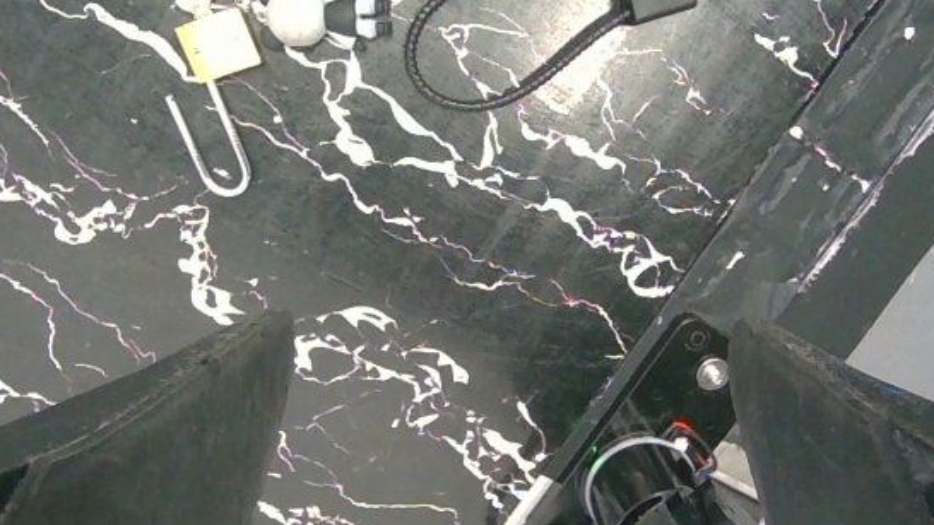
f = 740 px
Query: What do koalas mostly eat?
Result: Eucalyptus leaves
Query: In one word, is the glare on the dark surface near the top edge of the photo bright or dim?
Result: Bright
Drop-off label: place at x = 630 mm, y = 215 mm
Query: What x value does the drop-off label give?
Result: The drop-off label gives an x value of 630 mm.
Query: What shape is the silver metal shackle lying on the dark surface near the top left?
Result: The silver shackle is shaped like a U or a hook.
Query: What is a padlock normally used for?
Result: Locking things shut
Query: will need to grip the small brass padlock located at (219, 47), how wide is it
(in mm) A rough figure will do. Spell it out.
Result: thirty-one millimetres
